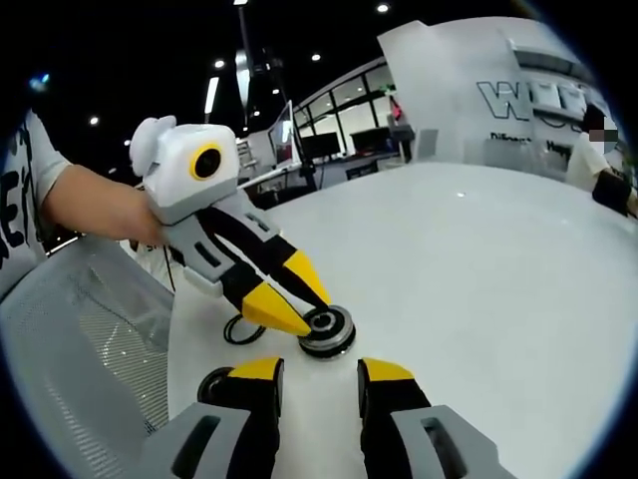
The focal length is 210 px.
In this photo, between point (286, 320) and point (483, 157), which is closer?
point (286, 320)

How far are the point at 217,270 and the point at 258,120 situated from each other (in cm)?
494.3

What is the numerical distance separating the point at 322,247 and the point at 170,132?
24.3 centimetres

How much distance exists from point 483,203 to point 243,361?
473 mm

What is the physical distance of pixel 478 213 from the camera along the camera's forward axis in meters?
0.29

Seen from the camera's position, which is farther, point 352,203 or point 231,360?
point 352,203

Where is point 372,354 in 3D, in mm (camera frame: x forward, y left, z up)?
(132, -36, -69)

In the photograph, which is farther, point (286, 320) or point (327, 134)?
point (327, 134)

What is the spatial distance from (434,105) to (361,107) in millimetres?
1593

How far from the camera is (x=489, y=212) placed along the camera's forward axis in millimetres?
285

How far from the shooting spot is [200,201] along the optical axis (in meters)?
0.14

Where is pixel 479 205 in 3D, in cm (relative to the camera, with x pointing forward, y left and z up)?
(32.1, -31.4, 9.8)

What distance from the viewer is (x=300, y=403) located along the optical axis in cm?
10.9

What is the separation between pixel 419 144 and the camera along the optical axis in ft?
4.63

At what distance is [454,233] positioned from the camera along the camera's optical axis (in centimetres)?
25.3

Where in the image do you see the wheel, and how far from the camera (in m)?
(328,329), 0.137 m

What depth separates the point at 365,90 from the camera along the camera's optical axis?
2627 millimetres

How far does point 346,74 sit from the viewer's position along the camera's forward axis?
2447 millimetres
